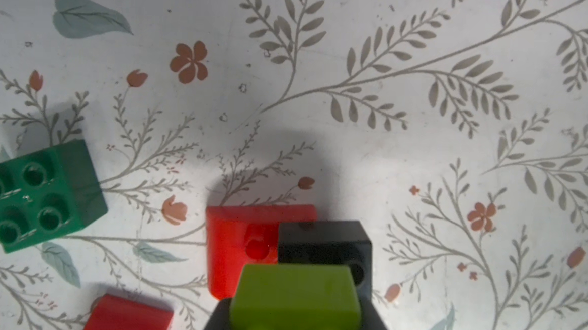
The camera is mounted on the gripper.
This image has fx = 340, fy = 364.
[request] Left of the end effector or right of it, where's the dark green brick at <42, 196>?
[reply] left
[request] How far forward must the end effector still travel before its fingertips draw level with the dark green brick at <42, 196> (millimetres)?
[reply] 39
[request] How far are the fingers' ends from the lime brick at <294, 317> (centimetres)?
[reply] 2
